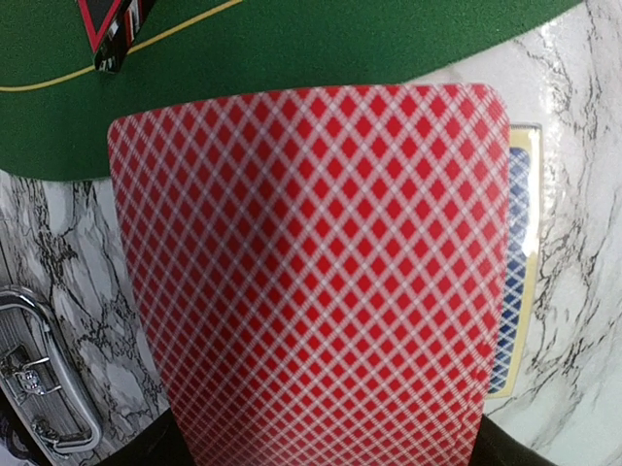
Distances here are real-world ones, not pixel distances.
Work out how far the spot at pixel x=461, y=122 is from the spot at pixel x=548, y=160. Answer in a sentence.
Answer: Measured point to point, the spot at pixel x=461, y=122 and the spot at pixel x=548, y=160 are 4.8 cm apart.
I want to know how far the spot at pixel x=430, y=243 is from the camera. Answer in a sentence.
Answer: The spot at pixel x=430, y=243 appears at a camera distance of 4.4 cm.
what is the distance from camera to the spot at pixel x=97, y=350 minus the distance to the spot at pixel x=548, y=160
Answer in a sentence.
Answer: With the spot at pixel x=548, y=160 set to zero depth, the spot at pixel x=97, y=350 sits at 5.2 cm.
More than 20 cm between the camera and the spot at pixel x=134, y=365?
Answer: No.
